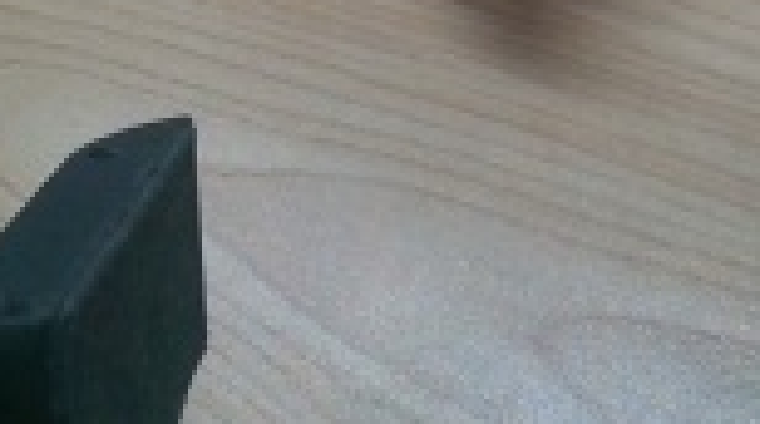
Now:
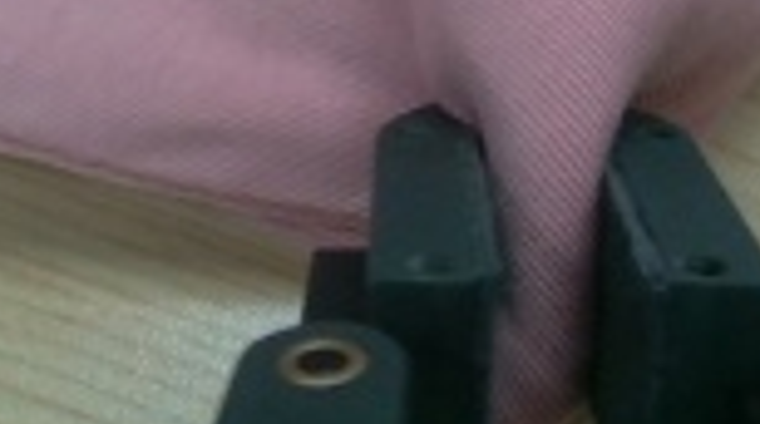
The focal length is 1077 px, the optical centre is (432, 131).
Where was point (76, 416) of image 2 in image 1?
[252, 48]
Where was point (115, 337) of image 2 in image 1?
[279, 7]
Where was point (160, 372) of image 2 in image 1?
[307, 23]
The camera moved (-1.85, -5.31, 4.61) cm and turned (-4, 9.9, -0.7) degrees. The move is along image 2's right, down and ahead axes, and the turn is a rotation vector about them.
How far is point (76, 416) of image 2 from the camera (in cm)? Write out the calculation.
Match in image 1: (252, 48)
Lens distortion: small
Without the rotation = (252, 48) rotated by (4, -9.9, 0.7) degrees = (52, -37)
Shift in y = -37 - 416 = -453 px
Pixels from centre = -37 - 131 = -168 px
Depth = (focal length * move down - pixels from centre * move ahead) / shift = (1077 * (-5.31) - (-168) * 4.61) / (-453) = (-5718.87 - (-774.48)) / (-453) = -4944.39 / (-453) = 10.9 cm
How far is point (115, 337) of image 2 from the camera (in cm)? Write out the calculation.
Match in image 1: (279, 7)
Lens distortion: small
Without the rotation = (279, 7) rotated by (4, -9.9, 0.7) degrees = (82, -80)
Shift in y = -80 - 337 = -417 px
Pixels from centre = -80 - 131 = -211 px
Depth = (focal length * move down - pixels from centre * move ahead) / shift = (1077 * (-5.31) - (-211) * 4.61) / (-417) = (-5718.87 - (-972.71)) / (-417) = -4746.16 / (-417) = 11.4 cm
